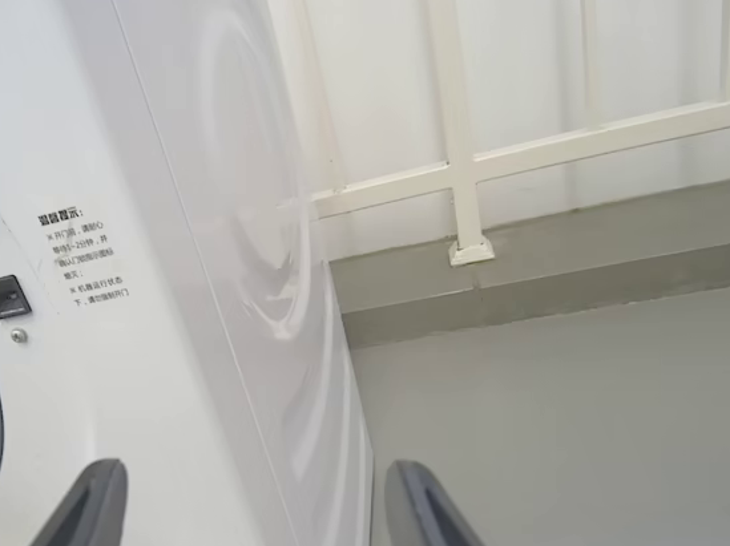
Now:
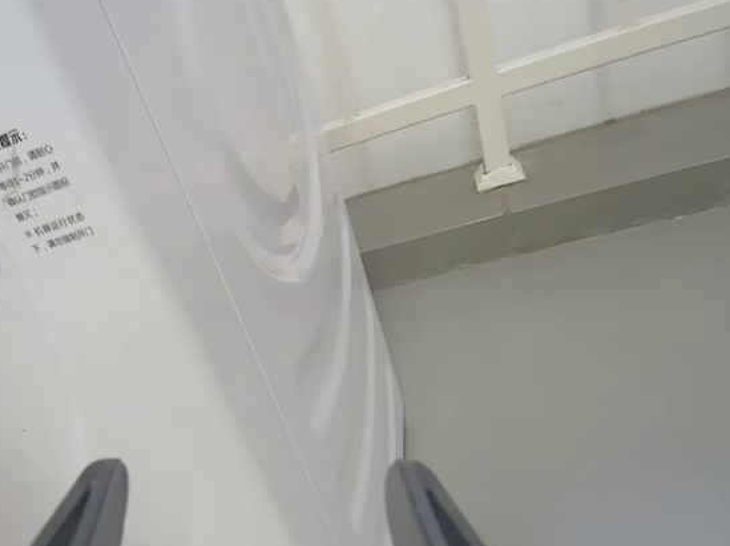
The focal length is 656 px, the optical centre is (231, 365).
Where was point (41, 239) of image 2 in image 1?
[83, 295]
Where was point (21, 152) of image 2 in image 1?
[77, 225]
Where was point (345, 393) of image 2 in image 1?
[322, 443]
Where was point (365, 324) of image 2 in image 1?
[342, 381]
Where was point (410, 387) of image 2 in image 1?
[380, 442]
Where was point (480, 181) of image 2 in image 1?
[454, 256]
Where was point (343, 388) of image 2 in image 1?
[321, 438]
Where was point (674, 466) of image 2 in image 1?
[616, 530]
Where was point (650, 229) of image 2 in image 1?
[607, 311]
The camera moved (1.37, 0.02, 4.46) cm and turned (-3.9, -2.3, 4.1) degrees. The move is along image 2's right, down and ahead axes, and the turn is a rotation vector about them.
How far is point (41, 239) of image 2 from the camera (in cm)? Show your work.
Same point in image 1: (83, 295)
Lens distortion: small
Without the rotation = (83, 295) rotated by (3.9, 2.3, -4.1) degrees = (103, 260)
Disparity in x = 103 - 41 = 62 px
Pixels from centre = 103 - 231 = -128 px
Depth = (focal length * move right - pixels from centre * move ahead) / disparity = (656 * 1.37 - (-128) * 4.46) / 62 = (898.72 - (-570.88)) / 62 = 1469.6 / 62 = 23.7 cm
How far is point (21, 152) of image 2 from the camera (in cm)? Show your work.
Same point in image 1: (77, 225)
Lens distortion: small
Without the rotation = (77, 225) rotated by (3.9, 2.3, -4.1) degrees = (91, 190)
Disparity in x = 91 - 21 = 70 px
Pixels from centre = 91 - 231 = -140 px
Depth = (focal length * move right - pixels from centre * move ahead) / disparity = (656 * 1.37 - (-140) * 4.46) / 70 = (898.72 - (-624.4)) / 70 = 1523.12 / 70 = 21.8 cm
